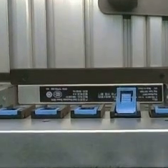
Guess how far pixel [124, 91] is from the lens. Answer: 16.5 cm
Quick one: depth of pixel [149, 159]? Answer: 12.0 cm
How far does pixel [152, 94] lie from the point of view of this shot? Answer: 26.7 cm
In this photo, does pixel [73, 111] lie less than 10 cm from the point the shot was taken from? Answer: no
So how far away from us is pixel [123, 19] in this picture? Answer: 27.8 cm
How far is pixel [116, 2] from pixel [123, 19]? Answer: 2.6 cm
